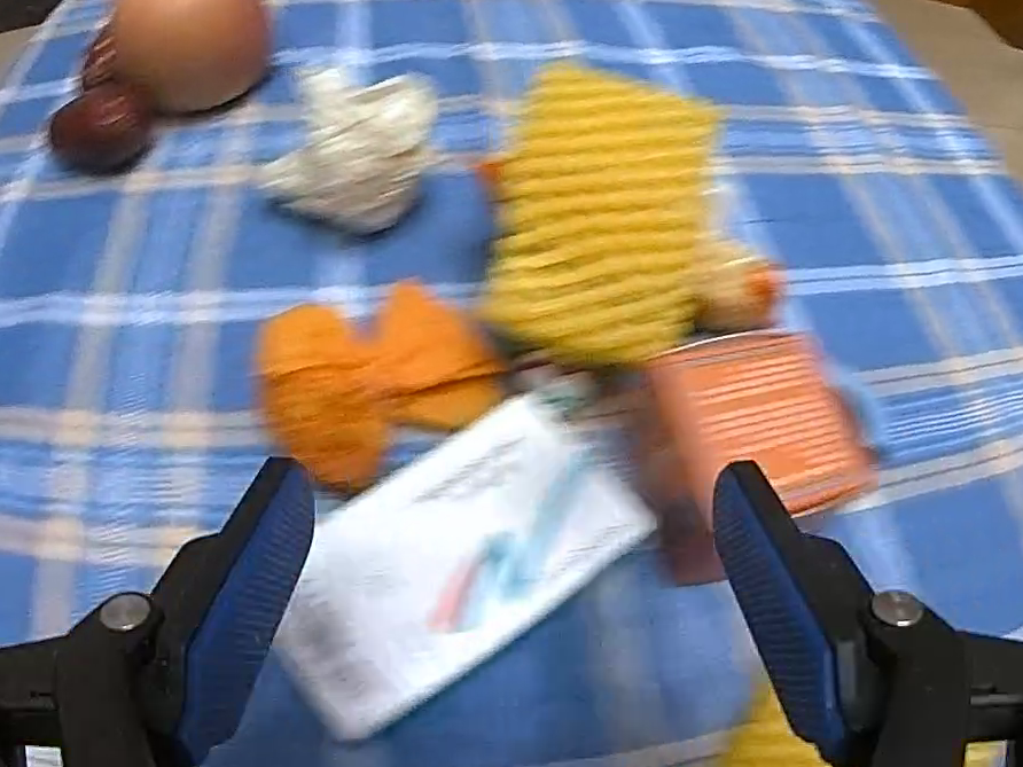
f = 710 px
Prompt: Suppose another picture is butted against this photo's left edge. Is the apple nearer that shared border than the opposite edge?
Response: yes

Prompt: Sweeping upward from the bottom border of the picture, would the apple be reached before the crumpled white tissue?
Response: no

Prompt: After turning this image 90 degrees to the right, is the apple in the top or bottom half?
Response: top

